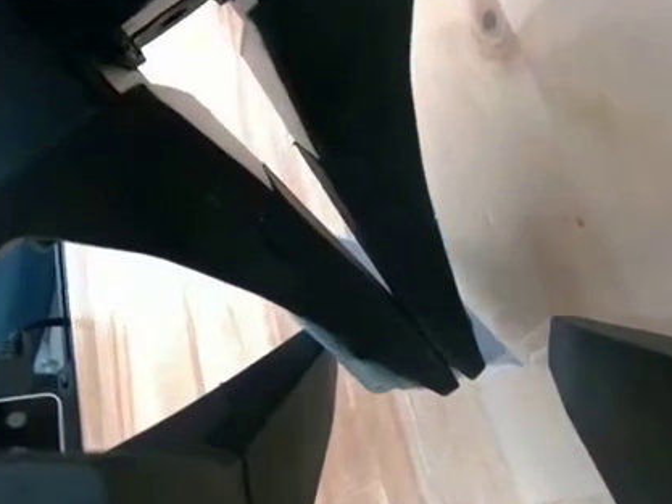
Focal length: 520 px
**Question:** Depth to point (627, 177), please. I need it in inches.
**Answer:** 4.5 in from the camera.

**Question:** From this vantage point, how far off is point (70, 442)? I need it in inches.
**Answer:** Estimated at 12.5 in.

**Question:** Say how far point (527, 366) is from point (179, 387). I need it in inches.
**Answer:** They're about 6.9 in apart.

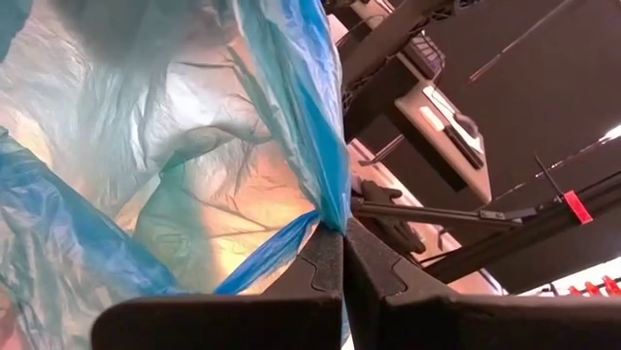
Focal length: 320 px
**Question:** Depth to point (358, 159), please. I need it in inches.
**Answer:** 99.6 in from the camera.

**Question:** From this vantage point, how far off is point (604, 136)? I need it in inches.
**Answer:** Estimated at 77.9 in.

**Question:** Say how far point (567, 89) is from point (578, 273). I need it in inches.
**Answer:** They're about 59.7 in apart.

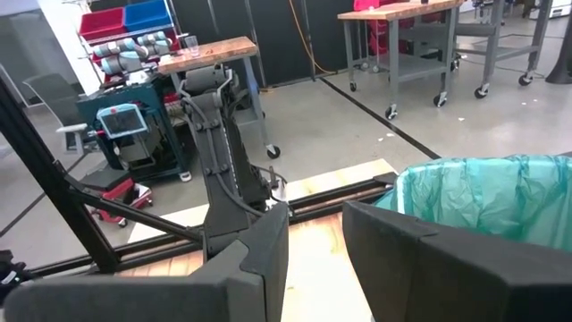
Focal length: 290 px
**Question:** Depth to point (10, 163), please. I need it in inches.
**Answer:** 151.7 in from the camera.

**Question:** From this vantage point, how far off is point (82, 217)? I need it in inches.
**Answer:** Estimated at 23.4 in.

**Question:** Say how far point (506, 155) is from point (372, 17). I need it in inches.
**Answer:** They're about 67.4 in apart.

